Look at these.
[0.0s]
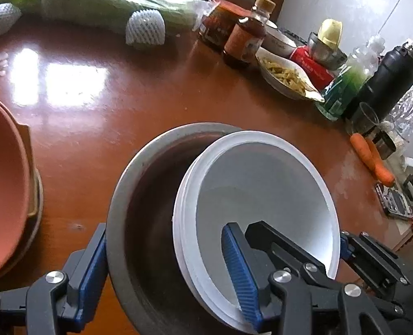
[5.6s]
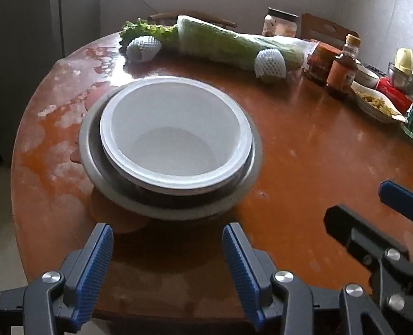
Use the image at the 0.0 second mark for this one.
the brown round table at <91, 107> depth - 25.0 centimetres
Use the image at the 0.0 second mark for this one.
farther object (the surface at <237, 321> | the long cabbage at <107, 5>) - The long cabbage at <107, 5>
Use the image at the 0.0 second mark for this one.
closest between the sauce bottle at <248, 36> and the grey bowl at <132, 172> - The grey bowl
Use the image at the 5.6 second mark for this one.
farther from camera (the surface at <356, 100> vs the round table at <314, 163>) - The surface at <356, 100>
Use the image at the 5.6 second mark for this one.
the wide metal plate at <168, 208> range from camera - 15.4 centimetres
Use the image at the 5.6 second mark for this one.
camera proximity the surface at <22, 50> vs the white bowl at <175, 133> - The white bowl at <175, 133>
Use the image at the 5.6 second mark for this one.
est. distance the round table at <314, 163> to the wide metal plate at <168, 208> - 22.8 centimetres
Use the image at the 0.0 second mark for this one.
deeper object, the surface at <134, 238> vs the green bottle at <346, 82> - The green bottle at <346, 82>
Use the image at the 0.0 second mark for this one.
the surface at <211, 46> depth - 48.0 centimetres
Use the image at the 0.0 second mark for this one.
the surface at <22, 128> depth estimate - 15.1 centimetres
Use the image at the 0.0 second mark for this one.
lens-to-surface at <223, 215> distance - 15.9 centimetres
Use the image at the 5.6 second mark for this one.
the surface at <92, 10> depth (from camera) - 101.7 centimetres
